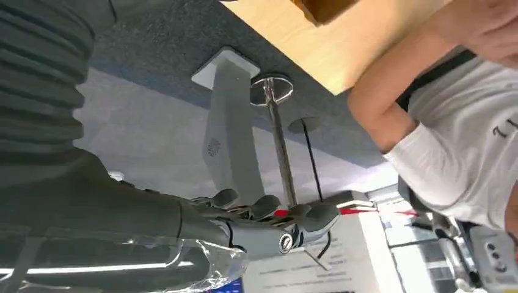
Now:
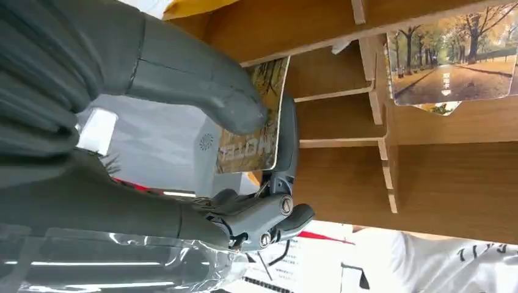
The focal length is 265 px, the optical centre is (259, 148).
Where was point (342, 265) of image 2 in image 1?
[391, 247]
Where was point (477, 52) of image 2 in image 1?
out of view
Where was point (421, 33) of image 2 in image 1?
out of view
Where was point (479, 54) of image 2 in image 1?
out of view
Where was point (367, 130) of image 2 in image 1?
out of view
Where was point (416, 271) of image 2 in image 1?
[464, 160]
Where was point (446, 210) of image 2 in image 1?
out of view
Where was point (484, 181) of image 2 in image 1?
out of view
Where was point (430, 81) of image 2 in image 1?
out of view
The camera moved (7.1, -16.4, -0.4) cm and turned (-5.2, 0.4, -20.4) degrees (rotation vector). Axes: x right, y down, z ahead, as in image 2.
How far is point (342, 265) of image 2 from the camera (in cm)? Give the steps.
Match in image 1: (391, 247)
Lens distortion: small
Corrected for the turn = (391, 247) rotated by (5.2, -0.4, 20.4) degrees = (347, 258)
Parallax in y = 258 − 265 = -7 px, too small to triangulate
Estimated depth ≈ 524.6 cm
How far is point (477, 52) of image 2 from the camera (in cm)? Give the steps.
Match in image 1: out of view, so can't triangulate
Estimated depth ≈ 13.3 cm
